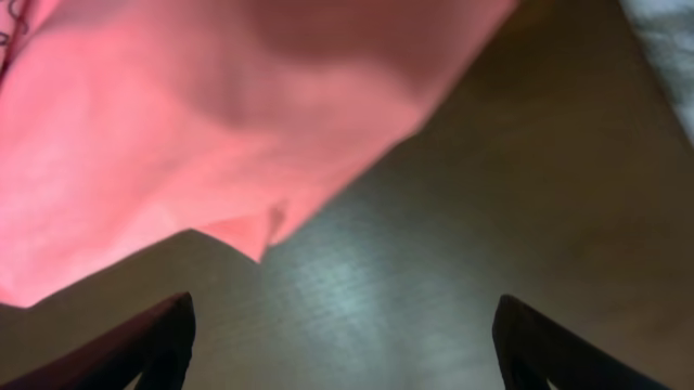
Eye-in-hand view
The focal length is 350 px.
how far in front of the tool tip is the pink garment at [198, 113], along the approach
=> 0.09 m
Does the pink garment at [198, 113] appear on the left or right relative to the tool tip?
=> left
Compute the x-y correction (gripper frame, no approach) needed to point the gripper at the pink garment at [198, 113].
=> 0.07 m left and 0.04 m up
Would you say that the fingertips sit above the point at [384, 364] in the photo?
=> yes
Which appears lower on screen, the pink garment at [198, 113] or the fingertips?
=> the fingertips
